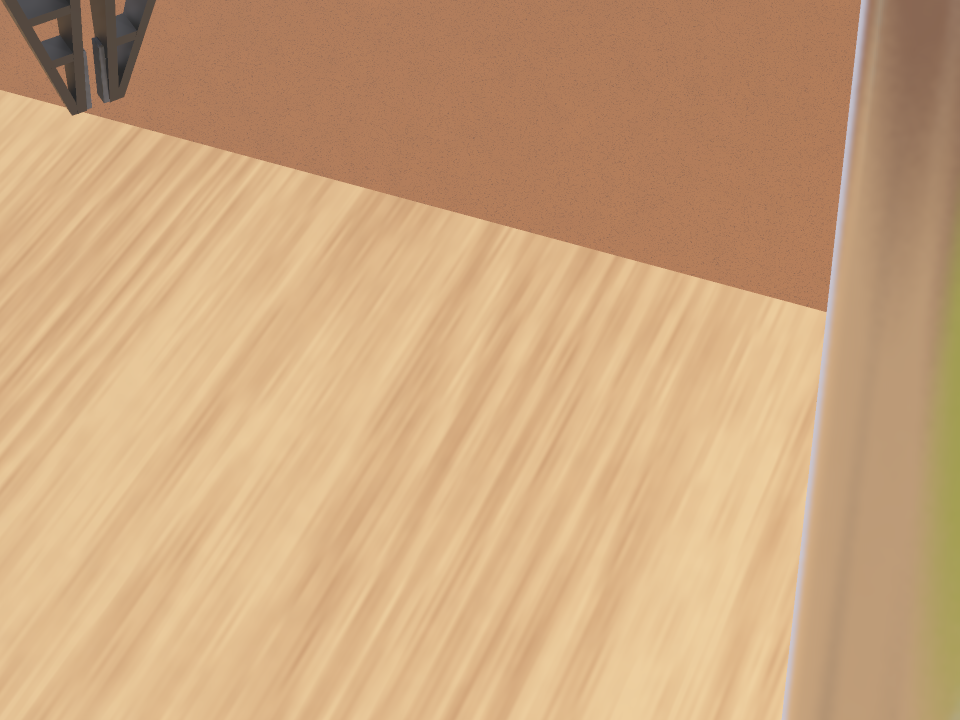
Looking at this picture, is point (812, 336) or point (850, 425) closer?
point (850, 425)

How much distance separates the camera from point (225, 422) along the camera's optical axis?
848 millimetres

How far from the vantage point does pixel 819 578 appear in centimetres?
22.4

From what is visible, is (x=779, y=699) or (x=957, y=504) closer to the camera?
(x=957, y=504)

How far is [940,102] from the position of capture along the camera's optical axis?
0.179m

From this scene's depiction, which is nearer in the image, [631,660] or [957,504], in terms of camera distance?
[957,504]

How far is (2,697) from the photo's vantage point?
29.26 inches

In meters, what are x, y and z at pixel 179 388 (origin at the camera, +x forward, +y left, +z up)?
(0.861, 0.122, -0.012)

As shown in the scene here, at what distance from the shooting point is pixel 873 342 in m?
0.200

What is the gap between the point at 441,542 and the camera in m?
0.803

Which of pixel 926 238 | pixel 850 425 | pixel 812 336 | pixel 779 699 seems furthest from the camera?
pixel 812 336

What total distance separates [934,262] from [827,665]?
58 millimetres

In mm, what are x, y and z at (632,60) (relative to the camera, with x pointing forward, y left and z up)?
(2615, -188, 369)

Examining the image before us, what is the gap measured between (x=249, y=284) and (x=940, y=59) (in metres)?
0.746

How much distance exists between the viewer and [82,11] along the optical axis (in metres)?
2.665

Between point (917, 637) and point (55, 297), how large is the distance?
72.5 cm

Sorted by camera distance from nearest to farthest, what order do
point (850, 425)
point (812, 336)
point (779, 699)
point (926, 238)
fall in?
point (926, 238) < point (850, 425) < point (779, 699) < point (812, 336)

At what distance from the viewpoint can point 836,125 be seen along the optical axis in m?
2.525

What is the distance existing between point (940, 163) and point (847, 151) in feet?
0.064

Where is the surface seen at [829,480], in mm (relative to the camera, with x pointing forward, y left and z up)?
(216, -36, -12)

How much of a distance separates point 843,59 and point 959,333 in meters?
2.499

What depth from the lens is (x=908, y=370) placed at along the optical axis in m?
0.197

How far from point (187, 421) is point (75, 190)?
16.2cm
